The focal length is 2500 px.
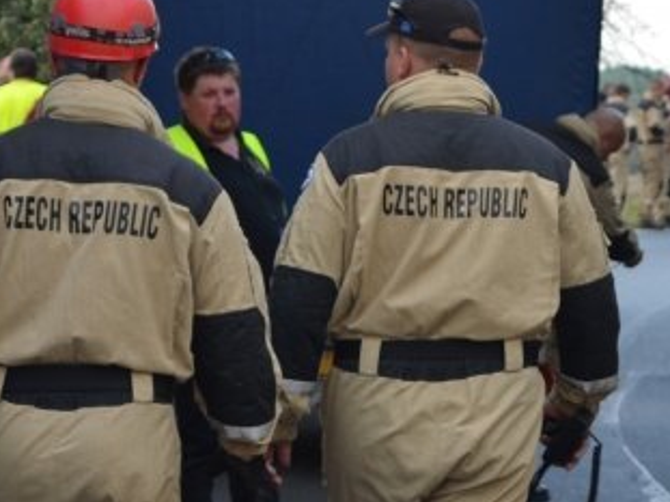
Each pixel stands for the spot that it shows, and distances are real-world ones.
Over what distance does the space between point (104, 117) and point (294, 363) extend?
0.81m

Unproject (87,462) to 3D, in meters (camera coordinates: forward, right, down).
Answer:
(5.05, -0.50, 0.43)

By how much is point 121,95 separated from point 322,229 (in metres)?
0.64

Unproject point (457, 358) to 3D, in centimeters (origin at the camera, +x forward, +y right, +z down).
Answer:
(563, 28, 24)

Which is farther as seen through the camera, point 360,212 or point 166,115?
point 166,115

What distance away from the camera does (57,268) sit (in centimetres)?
510

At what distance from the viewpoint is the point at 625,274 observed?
89.1 feet

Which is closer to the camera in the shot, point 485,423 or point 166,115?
point 485,423

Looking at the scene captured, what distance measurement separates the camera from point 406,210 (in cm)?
565

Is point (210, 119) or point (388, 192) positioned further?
point (210, 119)

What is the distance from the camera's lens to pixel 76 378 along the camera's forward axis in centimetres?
510

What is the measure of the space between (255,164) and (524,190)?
3592 millimetres

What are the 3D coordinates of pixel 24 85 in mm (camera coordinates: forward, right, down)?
(15196, -1892, -1012)

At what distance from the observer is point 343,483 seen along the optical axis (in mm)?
5777

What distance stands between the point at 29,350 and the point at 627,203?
38.5 m

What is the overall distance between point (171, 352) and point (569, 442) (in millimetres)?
1440

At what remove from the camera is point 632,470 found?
12.5 metres

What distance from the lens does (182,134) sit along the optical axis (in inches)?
348

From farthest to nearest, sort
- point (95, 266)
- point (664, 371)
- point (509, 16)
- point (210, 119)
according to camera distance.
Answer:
1. point (664, 371)
2. point (509, 16)
3. point (210, 119)
4. point (95, 266)

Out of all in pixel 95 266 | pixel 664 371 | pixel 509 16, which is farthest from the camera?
pixel 664 371

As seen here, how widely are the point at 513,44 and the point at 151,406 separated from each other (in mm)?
6563

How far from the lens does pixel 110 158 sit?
5152mm

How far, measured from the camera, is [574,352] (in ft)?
19.5
